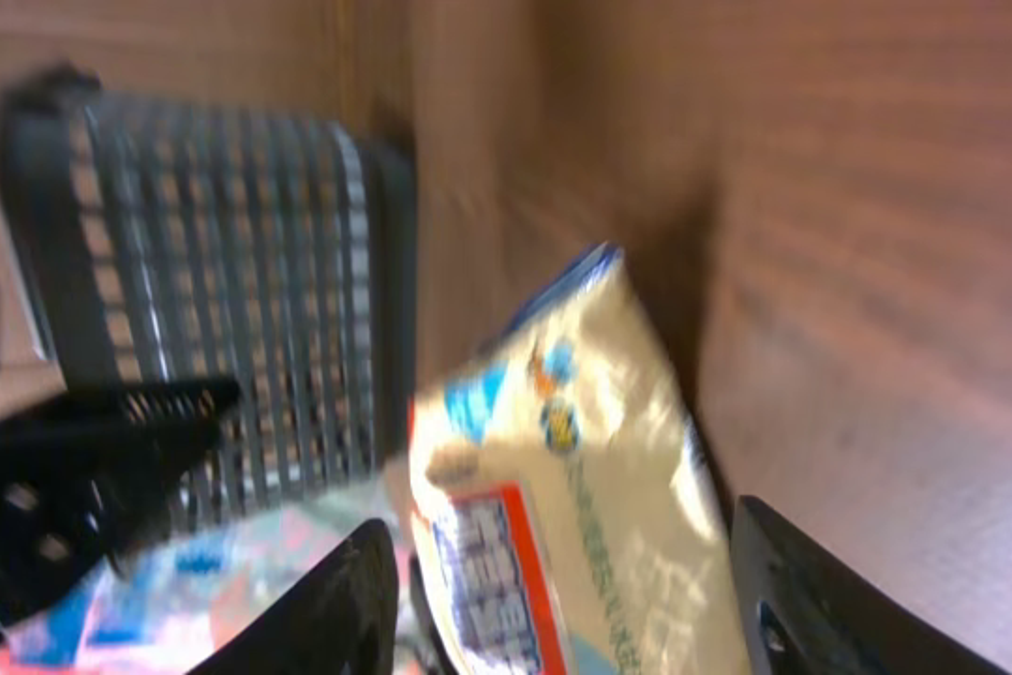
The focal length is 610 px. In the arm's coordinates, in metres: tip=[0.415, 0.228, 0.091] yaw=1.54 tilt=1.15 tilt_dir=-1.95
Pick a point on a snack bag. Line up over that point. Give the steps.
Snack bag: pixel (568, 527)
Spot straight below the gripper: (927, 472)
Gap right in the picture ≈ -0.090 m
Gap up in the picture ≈ -0.041 m
Picture right, in the arm's axes = (cos(yaw), sin(yaw)) = (cos(1.54), sin(1.54)) = (0.031, 1.000)
Picture up, in the arm's axes = (-sin(yaw), cos(yaw)) = (-1.000, 0.031)
Move = gap right × picture right + gap up × picture up = -0.090 × (0.031, 1.000) + (-0.041) × (-1.000, 0.031) = (0.038, -0.091) m
Target = tip + move = (0.415, 0.228) + (0.038, -0.091) = (0.453, 0.137) m
Length of the move = √(0.038² + (-0.091)²) = 0.099 m
Lined up to begin with (within 0.02 m)? 0.099 ≥ 0.02, so no
